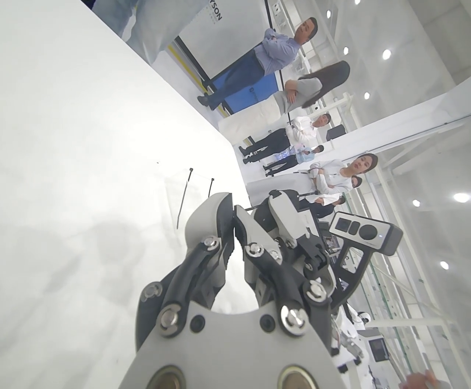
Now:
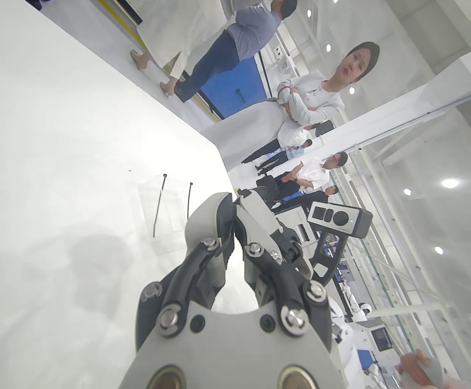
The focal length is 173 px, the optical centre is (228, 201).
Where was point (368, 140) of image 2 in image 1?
[380, 147]
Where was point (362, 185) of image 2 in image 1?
[370, 192]
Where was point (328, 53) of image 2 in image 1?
[345, 56]
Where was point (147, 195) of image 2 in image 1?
[171, 188]
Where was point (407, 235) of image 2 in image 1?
[413, 246]
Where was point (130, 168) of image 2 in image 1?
[158, 161]
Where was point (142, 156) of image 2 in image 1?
[168, 150]
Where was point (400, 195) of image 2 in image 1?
[408, 206]
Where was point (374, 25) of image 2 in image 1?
[394, 32]
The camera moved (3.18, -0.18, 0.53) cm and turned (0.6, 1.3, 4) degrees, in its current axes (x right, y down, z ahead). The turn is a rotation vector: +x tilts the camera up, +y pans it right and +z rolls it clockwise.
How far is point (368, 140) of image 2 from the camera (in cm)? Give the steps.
Match in image 1: (380, 147)
Lens distortion: too large to triangulate
Depth by eye ≈ 241.5 cm
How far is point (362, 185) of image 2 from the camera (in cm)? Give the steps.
Match in image 1: (370, 192)
Lens distortion: small
With the camera's turn undone = (370, 192) rotated by (-0.6, -1.3, -4) degrees = (363, 184)
Parallax in x = 363 - 362 = 1 px, too small to triangulate
Depth by eye ≈ 368.4 cm
